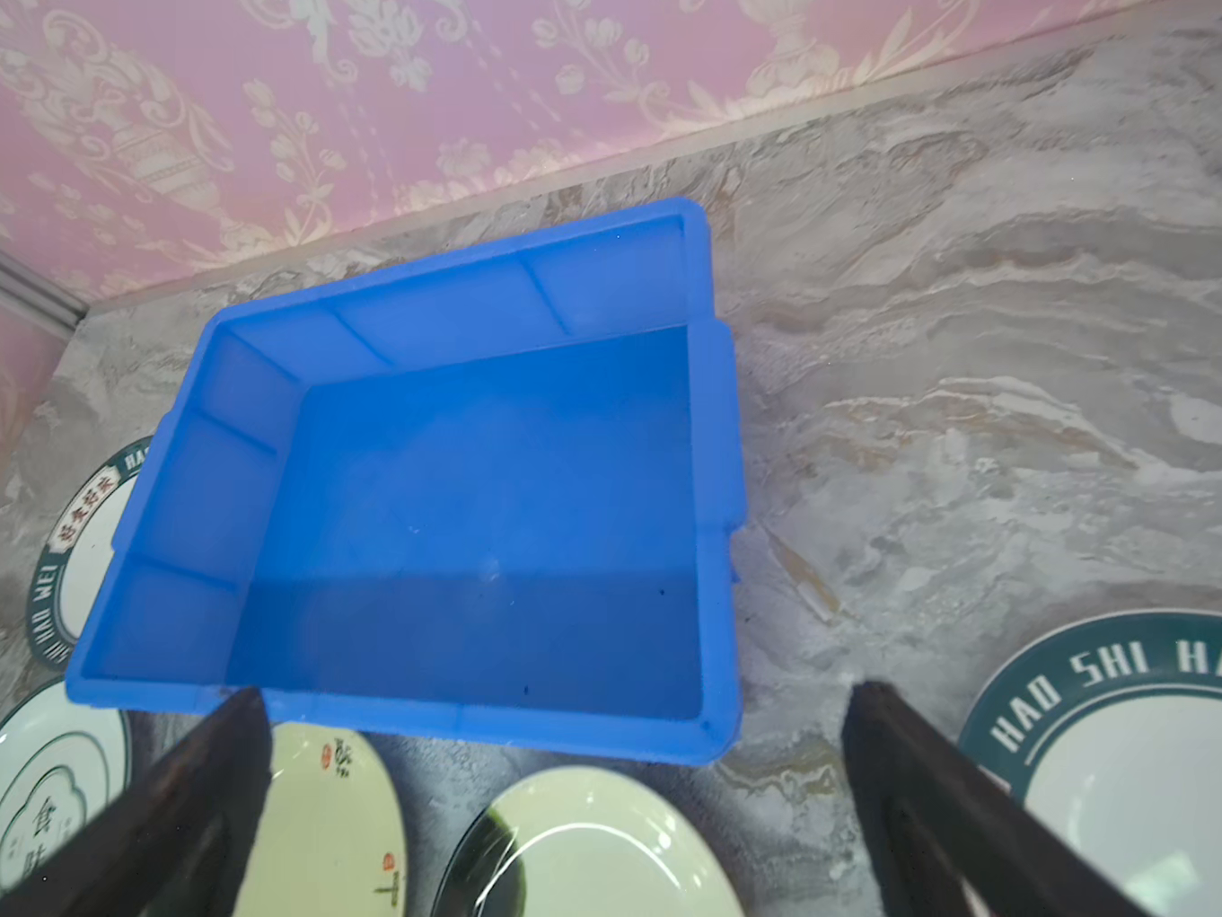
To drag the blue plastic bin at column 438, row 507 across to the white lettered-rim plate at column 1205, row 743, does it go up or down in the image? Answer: down
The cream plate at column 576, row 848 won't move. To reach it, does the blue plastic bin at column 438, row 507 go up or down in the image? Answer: down
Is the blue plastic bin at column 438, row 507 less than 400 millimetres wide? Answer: yes
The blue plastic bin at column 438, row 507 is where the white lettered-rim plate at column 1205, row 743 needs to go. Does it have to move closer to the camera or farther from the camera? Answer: farther
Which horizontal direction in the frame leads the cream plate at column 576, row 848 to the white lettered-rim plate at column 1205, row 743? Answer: right
